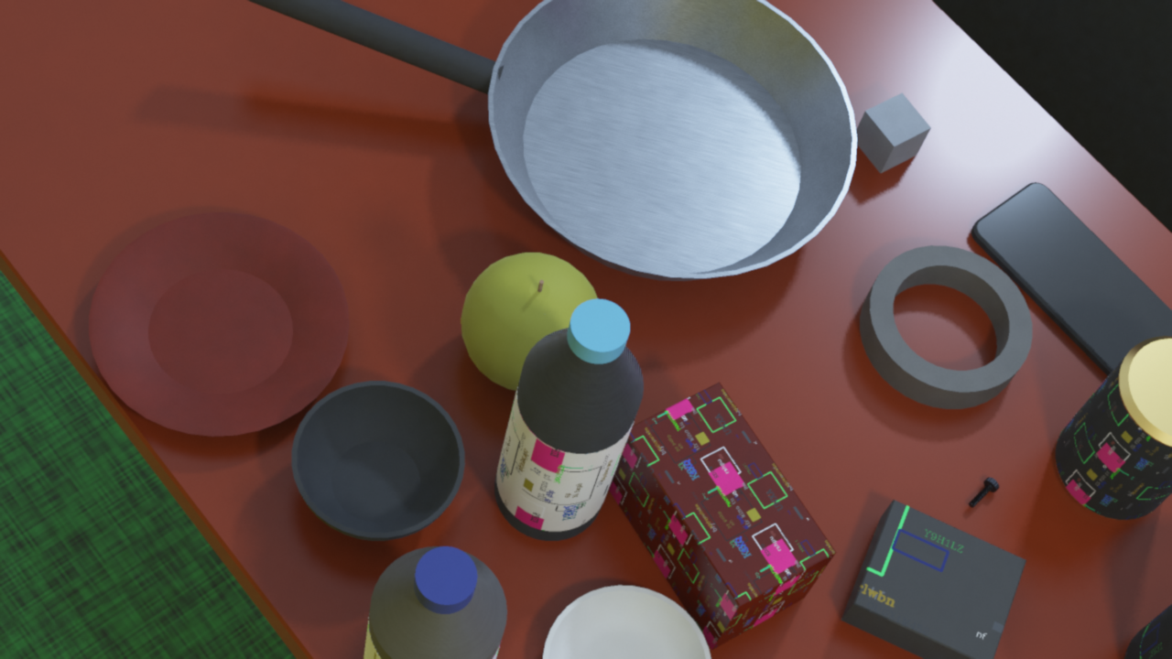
### Of the two, the bottle seen at column 569, row 424 and the cube seen at column 891, row 133, which is closest to the camera? Tell me briefly.
The bottle, it seems.

### Find the depth of the bolt seen at column 987, row 488. (in inches) Answer in a sentence.
The camera is 45 in from the bolt seen at column 987, row 488.

### Tell me how far into the scene the point at column 830, row 175 sits, measured from the camera. (in inches) Tell me briefly.
Around 47 in.

### I'd like to know the distance between the bottle seen at column 569, row 424 and the cube seen at column 891, row 133. (in inches) Tell me briefly.
Close to 15 in.

